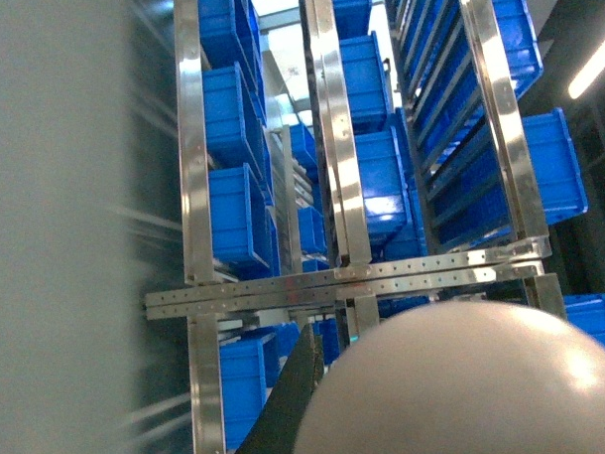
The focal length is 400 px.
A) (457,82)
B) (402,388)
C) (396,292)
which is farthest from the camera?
(457,82)

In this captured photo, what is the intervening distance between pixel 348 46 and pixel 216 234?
853 mm

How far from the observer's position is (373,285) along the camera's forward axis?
55.57 inches

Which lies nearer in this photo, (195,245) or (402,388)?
(402,388)

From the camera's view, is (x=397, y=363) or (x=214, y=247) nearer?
(x=397, y=363)

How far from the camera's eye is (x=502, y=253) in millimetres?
1345

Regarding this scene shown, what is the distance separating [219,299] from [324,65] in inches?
37.08

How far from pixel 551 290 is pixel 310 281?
0.791 meters

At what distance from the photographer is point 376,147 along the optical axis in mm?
1398

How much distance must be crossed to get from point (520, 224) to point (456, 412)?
1.443 metres

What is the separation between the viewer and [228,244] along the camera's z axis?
1.425m

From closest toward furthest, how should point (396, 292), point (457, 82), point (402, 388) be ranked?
point (402, 388) → point (396, 292) → point (457, 82)

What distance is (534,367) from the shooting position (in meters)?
0.061

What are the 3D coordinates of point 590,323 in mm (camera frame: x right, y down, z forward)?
(985, 330, 1343)

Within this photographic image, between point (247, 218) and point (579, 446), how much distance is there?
137.8 cm

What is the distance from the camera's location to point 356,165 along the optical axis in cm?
135.8

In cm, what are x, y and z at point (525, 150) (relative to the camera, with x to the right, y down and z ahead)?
(75.8, -26.1, 135.3)

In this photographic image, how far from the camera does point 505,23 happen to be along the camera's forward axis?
1580mm

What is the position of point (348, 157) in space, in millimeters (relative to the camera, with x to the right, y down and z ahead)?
(156, -237, 1368)

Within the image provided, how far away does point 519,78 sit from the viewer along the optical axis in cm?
155.2

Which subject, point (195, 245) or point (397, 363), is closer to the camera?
point (397, 363)

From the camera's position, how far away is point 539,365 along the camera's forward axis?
2.43 inches

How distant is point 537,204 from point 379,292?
601 mm
